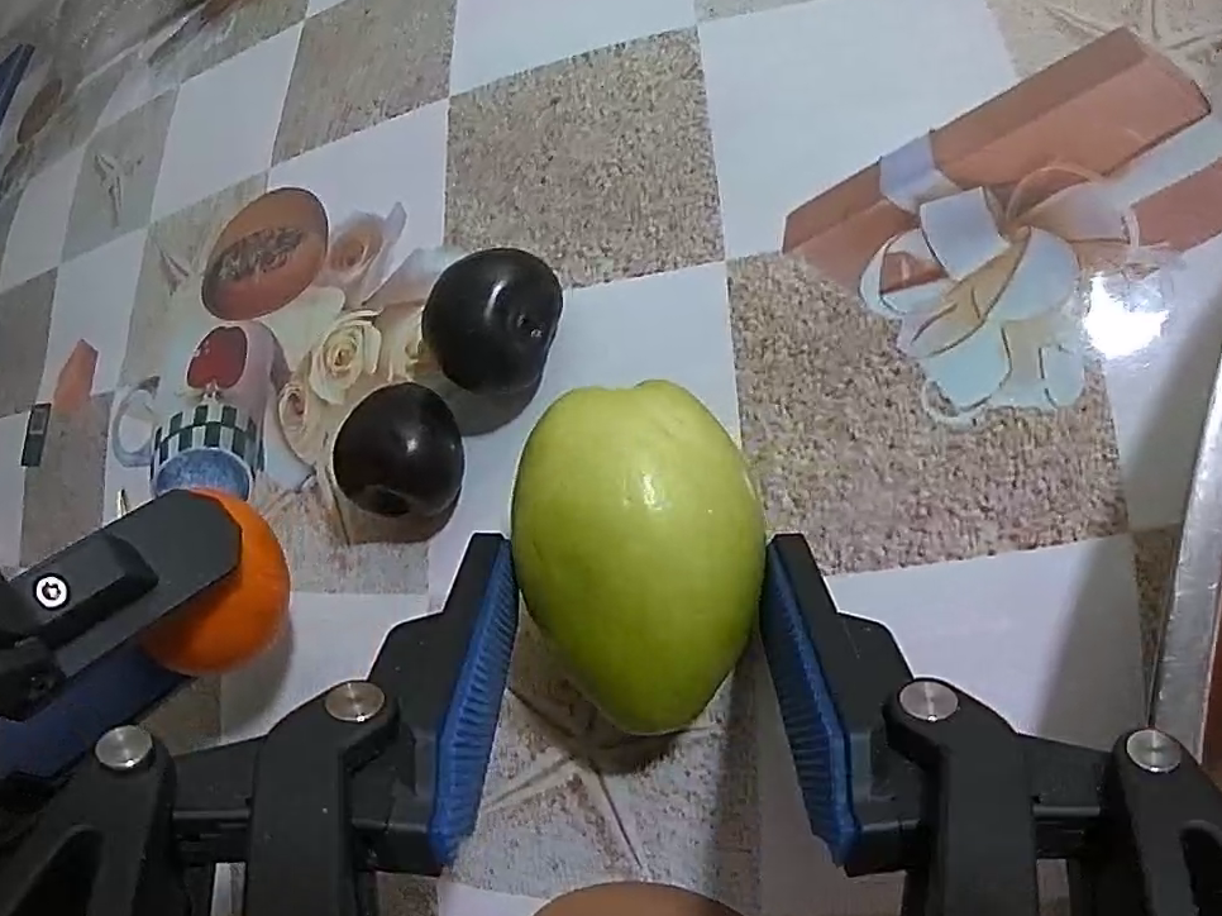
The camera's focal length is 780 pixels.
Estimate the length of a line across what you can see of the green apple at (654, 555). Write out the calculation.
Actual span ≈ 3.6 cm
Edge pixels: (517, 572), (764, 543)
Apparent span = sqrt((764 - 517)^2 + (572 - 543)^2) = 249 px
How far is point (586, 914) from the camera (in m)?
0.12
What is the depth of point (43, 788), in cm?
9.7
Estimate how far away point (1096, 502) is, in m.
0.11
